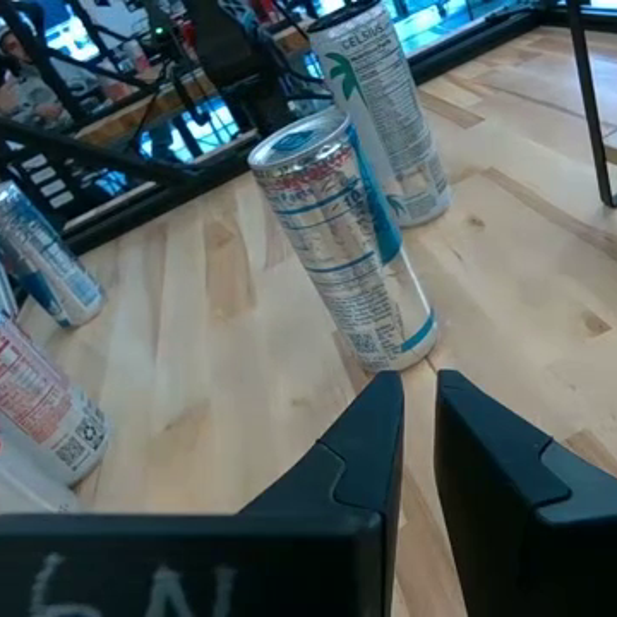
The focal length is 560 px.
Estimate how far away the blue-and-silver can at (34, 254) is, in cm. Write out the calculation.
True span: about 5.2 cm
Edges: (13, 275), (57, 233)
Span in the image = sqrt((57 - 13)^2 + (275 - 233)^2) = 61 px
Distance from the camera = focal length * true span / span in the image = 560 * 5.2 / 61 = 47.7 cm
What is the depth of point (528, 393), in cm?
24.7
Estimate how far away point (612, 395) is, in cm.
23.2
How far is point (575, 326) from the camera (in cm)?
26.9
